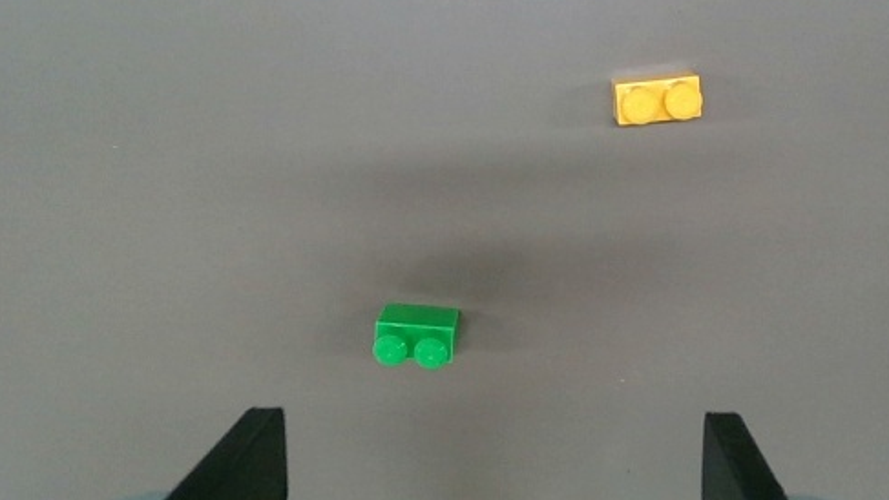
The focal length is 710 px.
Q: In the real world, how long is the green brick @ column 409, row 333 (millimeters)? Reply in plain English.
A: Taking its longest dimension, the green brick @ column 409, row 333 measures about 64 mm.
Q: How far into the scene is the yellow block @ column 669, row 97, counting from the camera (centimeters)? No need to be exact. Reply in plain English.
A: The estimated depth of the yellow block @ column 669, row 97 from the camera is 52 cm.
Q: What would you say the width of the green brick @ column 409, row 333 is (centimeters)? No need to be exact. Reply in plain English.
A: The breadth of the green brick @ column 409, row 333 is about 4 cm.
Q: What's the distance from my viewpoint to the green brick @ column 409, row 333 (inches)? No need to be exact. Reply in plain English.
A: In camera coordinates, the green brick @ column 409, row 333 has a depth of 22 in.
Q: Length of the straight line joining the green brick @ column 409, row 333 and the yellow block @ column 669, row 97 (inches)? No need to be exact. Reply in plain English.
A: The straight-line distance between the green brick @ column 409, row 333 and the yellow block @ column 669, row 97 is 11 in.
